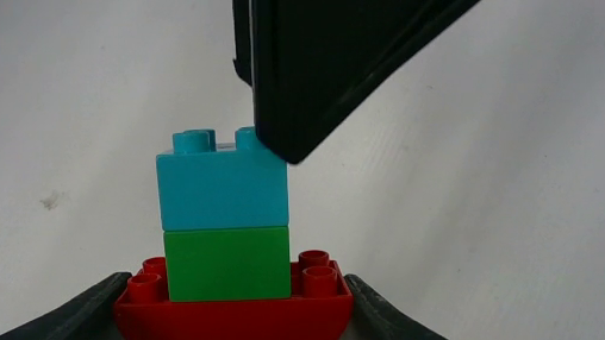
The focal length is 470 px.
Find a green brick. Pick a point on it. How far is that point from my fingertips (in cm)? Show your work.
Where the fingertips would meet: at (229, 285), depth ≈ 14.9 cm
Green brick: at (239, 264), depth ≈ 11.5 cm
Ahead = object depth − fingertip depth = 11.5 − 14.9 = -3.4 cm
Right of the fingertips ≈ 0.4 cm
Down from the fingertips ≈ -0.9 cm
Distance = √(ahead² + right² + down²) = √((-3.4)² + 0.4² + (-0.9)²) = 3.5 cm
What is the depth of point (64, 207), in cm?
36.2
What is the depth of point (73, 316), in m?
0.105
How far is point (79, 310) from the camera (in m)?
0.109
